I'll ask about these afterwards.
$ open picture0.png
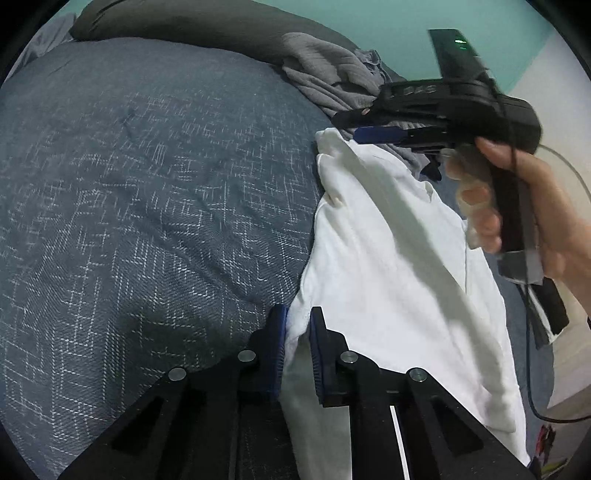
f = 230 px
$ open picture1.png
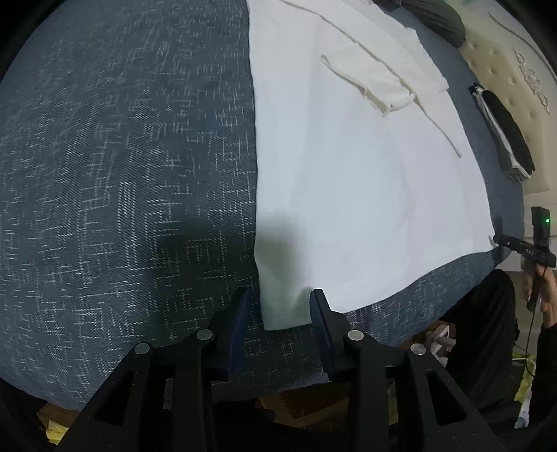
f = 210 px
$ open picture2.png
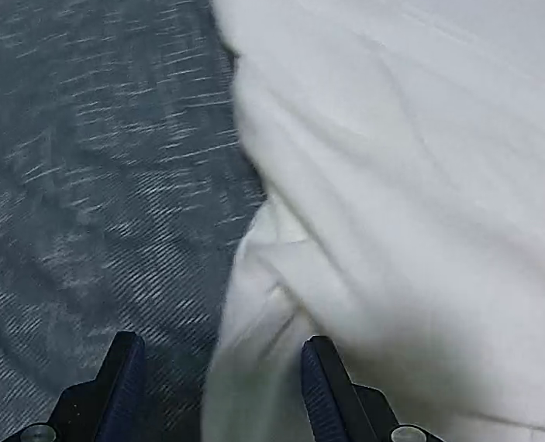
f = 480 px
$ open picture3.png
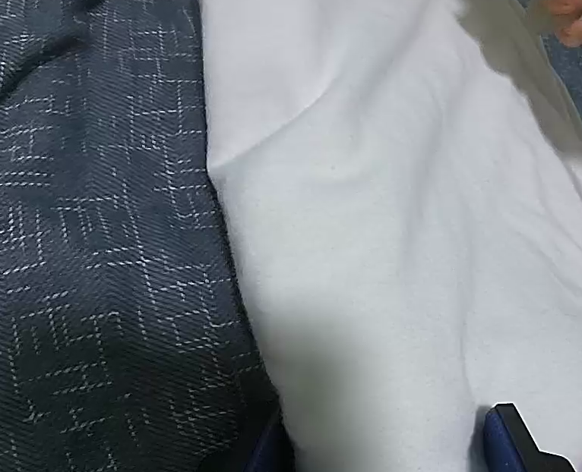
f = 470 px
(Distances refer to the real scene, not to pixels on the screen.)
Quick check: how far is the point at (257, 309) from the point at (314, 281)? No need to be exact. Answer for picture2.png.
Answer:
2 cm
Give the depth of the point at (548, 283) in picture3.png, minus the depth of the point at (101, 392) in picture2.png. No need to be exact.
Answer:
7 cm
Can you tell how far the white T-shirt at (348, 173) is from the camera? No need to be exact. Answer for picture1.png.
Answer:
16 cm
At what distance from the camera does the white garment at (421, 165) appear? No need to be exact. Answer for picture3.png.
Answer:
15 cm
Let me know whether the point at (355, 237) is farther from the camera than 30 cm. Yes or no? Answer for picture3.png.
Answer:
No
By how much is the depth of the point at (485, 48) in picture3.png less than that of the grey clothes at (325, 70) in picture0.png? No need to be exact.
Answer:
14 cm
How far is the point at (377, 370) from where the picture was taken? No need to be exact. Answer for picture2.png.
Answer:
13 cm
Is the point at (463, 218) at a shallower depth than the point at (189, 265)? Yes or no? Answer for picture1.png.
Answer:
No
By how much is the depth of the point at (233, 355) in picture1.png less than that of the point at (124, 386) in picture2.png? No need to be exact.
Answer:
2 cm
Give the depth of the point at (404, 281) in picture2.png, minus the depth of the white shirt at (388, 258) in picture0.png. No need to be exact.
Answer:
-3 cm
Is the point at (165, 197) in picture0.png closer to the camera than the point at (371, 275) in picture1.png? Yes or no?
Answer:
Yes
